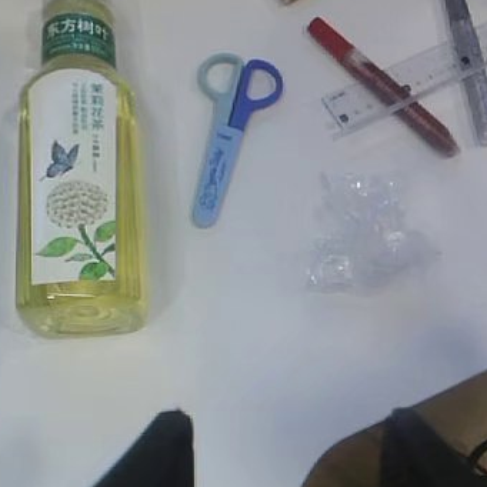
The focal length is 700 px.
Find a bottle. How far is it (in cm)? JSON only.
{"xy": [80, 253], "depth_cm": 33.0}
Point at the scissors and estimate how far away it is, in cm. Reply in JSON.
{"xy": [236, 107], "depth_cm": 43.9}
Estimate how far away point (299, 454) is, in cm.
37.6
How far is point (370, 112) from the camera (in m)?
0.457
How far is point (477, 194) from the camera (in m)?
0.451
